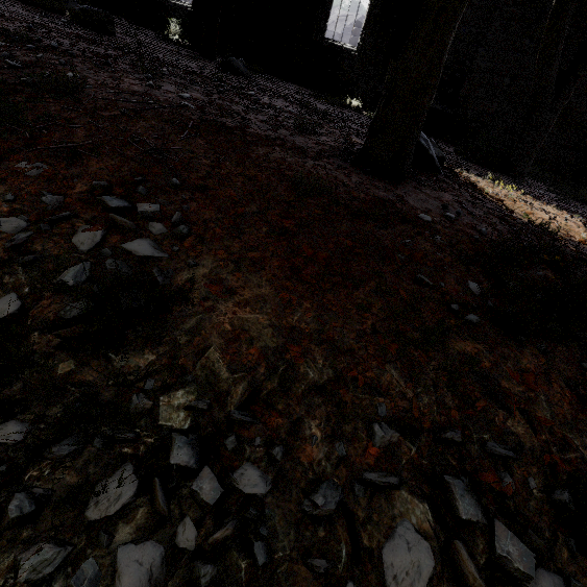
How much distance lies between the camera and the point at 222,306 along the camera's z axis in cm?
177

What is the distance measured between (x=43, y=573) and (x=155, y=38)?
13.9 m

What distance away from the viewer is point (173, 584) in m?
1.05

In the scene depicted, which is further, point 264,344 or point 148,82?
point 148,82

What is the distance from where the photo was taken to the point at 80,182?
7.26 ft

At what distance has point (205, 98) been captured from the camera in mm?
4311

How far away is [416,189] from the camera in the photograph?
3603 mm

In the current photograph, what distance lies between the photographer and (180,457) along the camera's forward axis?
1240 mm

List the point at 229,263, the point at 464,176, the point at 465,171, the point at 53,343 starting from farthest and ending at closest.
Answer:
the point at 465,171
the point at 464,176
the point at 229,263
the point at 53,343

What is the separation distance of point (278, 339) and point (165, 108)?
9.75 ft

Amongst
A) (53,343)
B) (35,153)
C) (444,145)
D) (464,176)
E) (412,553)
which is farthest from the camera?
(444,145)

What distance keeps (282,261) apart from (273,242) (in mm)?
219

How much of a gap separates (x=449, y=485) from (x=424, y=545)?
0.24m

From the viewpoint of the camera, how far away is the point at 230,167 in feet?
9.05

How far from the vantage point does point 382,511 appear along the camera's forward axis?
1.30m

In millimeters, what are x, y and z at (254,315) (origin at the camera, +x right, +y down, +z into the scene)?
(-206, 117, 1775)

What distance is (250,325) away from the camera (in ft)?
5.66

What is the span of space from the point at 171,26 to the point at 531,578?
1939 cm

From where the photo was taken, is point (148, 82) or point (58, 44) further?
point (58, 44)

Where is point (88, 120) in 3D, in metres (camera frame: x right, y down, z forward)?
(-1.73, -1.46, 2.79)

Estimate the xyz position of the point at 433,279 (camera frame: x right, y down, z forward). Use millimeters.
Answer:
(961, -92, 2301)

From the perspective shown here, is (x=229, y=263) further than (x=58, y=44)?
No

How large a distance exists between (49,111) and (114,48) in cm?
393
